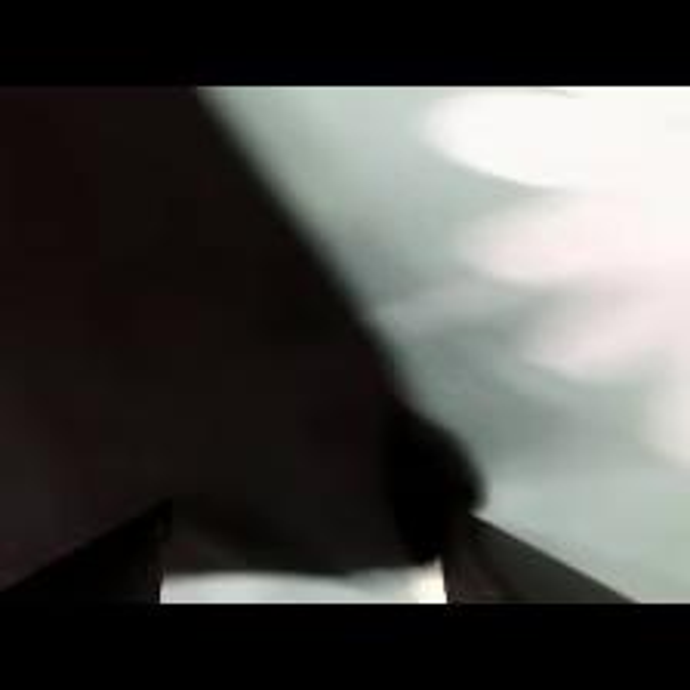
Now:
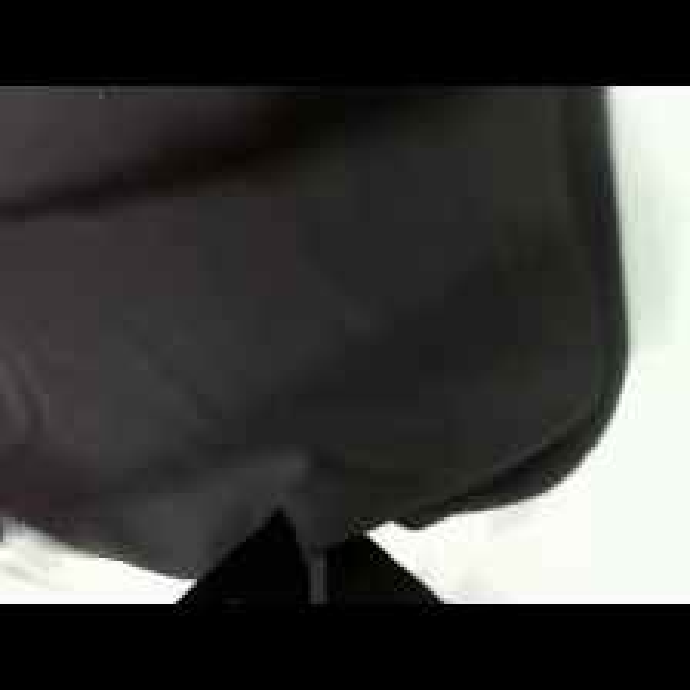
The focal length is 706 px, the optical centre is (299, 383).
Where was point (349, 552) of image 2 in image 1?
on the gripper
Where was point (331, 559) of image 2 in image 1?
on the gripper
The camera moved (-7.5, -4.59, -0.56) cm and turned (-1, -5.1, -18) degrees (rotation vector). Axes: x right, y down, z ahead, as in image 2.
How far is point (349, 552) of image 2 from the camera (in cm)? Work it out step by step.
Same point in image 1: it moves with the camera, so can't triangulate
Depth ≈ 15.6 cm
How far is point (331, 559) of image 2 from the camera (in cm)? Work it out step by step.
Same point in image 1: it moves with the camera, so can't triangulate
Depth ≈ 15.5 cm
